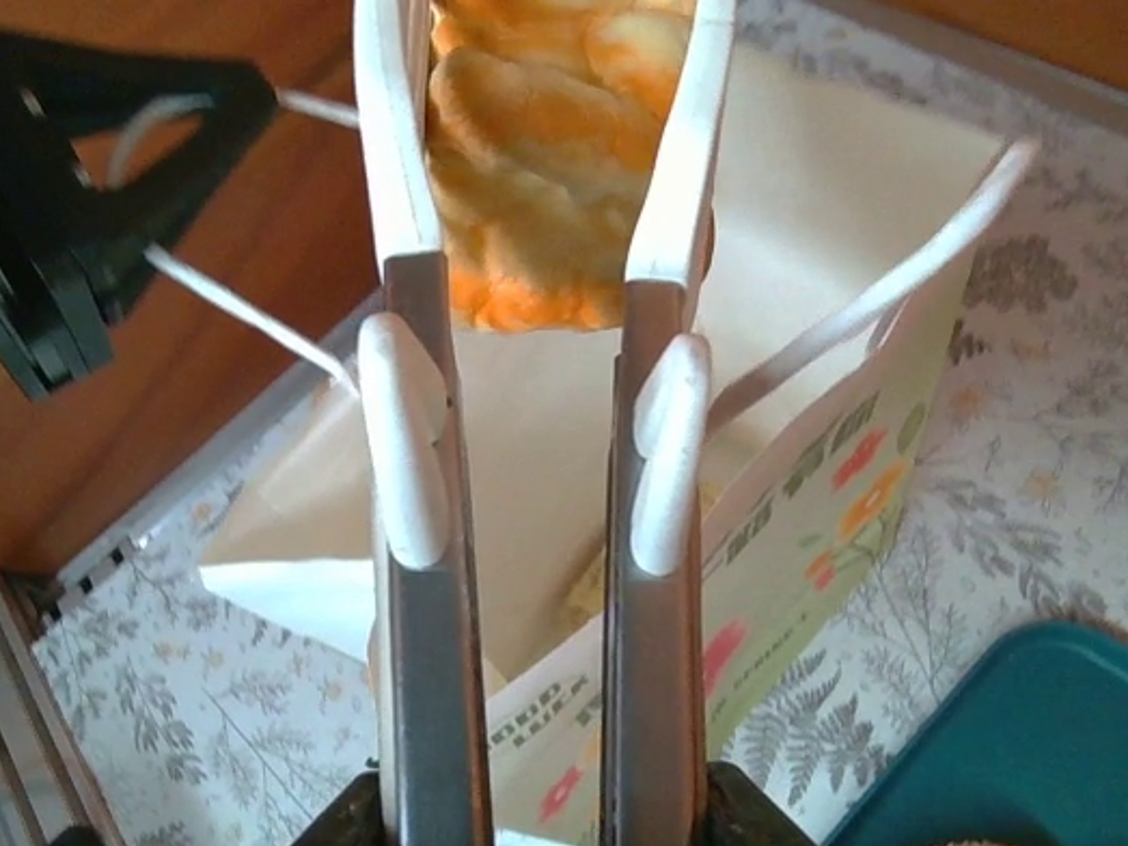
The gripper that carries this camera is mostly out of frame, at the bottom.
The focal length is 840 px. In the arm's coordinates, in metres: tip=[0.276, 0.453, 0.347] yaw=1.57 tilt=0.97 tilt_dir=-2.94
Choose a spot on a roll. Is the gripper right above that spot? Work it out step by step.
Roll: pixel (546, 195)
Going straight down, the gripper lands at: (544, 807)
Error right in the image ≈ 0.003 m
Error up in the image ≈ 0.096 m
Image right, in the arm's axes = (cos(yaw), sin(yaw)) = (cos(1.57), sin(1.57)) = (0.001, 1.000)
Image up, in the arm's axes = (-sin(yaw), cos(yaw)) = (-1.000, 0.001)
Move = error right · image right + error up · image up = 0.003 · (0.001, 1.000) + 0.096 · (-1.000, 0.001) = (-0.096, 0.003) m
Goal = tip + move = (0.276, 0.453) + (-0.096, 0.003) = (0.180, 0.456) m
Distance to move = √((-0.096)² + 0.003²) = 0.096 m
Lined up (within 0.02 m)? 0.096 ≥ 0.02, so no
